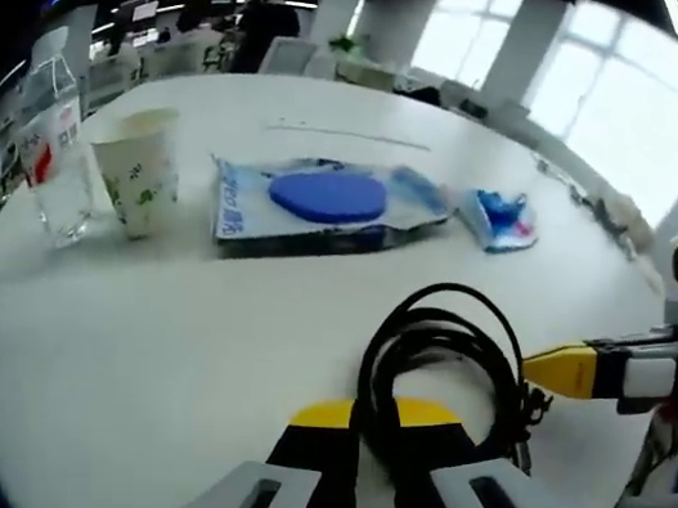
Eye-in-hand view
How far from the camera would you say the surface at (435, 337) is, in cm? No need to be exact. Around 15 cm.
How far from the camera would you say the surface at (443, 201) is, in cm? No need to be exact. Around 25 cm.
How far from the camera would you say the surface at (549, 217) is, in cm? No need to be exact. Around 42 cm.
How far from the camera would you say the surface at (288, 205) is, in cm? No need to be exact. Around 21 cm.
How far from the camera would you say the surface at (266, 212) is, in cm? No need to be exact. Around 21 cm.
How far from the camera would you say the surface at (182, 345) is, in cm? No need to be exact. Around 12 cm.
